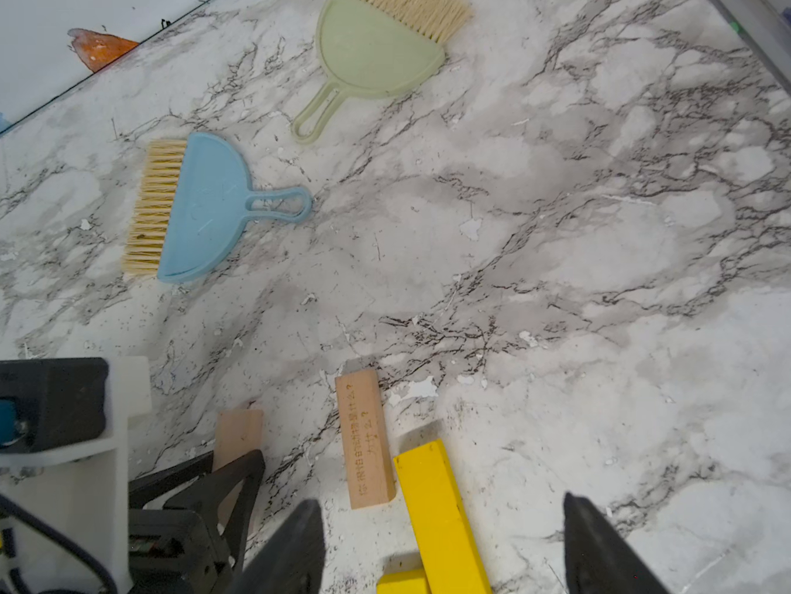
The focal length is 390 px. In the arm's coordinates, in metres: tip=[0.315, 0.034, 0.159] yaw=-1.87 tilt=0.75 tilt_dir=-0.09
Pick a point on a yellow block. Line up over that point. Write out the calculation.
Yellow block: pixel (447, 548)
Where the gripper would land: (483, 459)
Error right in the picture ~ -0.019 m
Error up in the picture ~ -0.044 m
Picture right, in the arm's axes = (cos(yaw), sin(yaw)) = (cos(-1.87), sin(-1.87)) = (-0.295, -0.956)
Picture up, in the arm's axes = (-sin(yaw), cos(yaw)) = (0.956, -0.295)
Move = error right * picture right + error up * picture up = -0.019 * (-0.295, -0.956) + (-0.044) * (0.956, -0.295) = (-0.036, 0.031) m
Goal = tip + move = (0.315, 0.034) + (-0.036, 0.031) = (0.279, 0.065) m
Distance to move = sqrt((-0.036)**2 + 0.031**2) = 0.048 m
Lined up already (within 0.02 m)? 0.048 >= 0.02, so no
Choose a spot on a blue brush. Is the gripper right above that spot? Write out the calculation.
Blue brush: pixel (193, 211)
Where the gripper would land: (483, 459)
Error right in the picture ~ -0.227 m
Error up in the picture ~ 0.170 m
Picture right, in the arm's axes = (cos(yaw), sin(yaw)) = (cos(-1.87), sin(-1.87)) = (-0.295, -0.956)
Picture up, in the arm's axes = (-sin(yaw), cos(yaw)) = (0.956, -0.295)
Move = error right * picture right + error up * picture up = -0.227 * (-0.295, -0.956) + 0.170 * (0.956, -0.295) = (0.229, 0.167) m
Goal = tip + move = (0.315, 0.034) + (0.229, 0.167) = (0.544, 0.201) m
Distance to move = sqrt(0.229**2 + 0.167**2) = 0.283 m
Lined up (within 0.02 m)? 0.283 >= 0.02, so no
